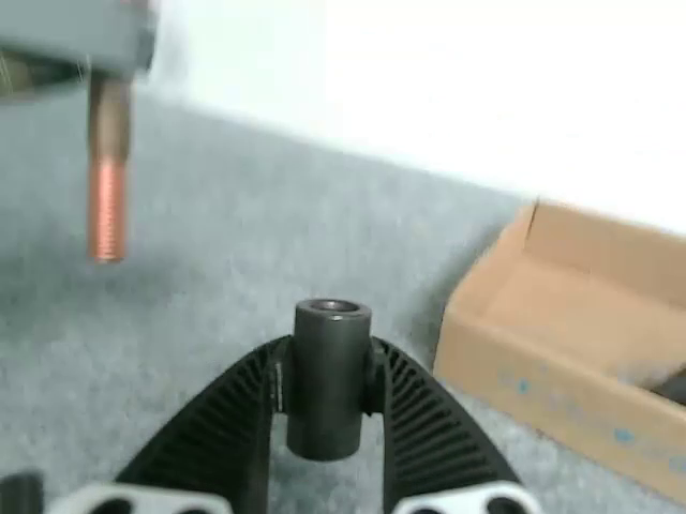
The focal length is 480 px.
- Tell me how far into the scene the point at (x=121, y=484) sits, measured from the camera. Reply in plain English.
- Roughly 2.9 inches from the viewpoint.
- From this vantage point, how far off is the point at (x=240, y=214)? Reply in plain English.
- Roughly 15.5 inches from the viewpoint.
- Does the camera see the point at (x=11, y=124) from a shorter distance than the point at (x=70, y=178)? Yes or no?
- no
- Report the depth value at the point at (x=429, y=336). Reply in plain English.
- 11.4 inches from the camera.
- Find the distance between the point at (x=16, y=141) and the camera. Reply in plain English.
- Roughly 19.2 inches.
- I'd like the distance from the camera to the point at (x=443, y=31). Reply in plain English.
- The depth is 16.8 inches.
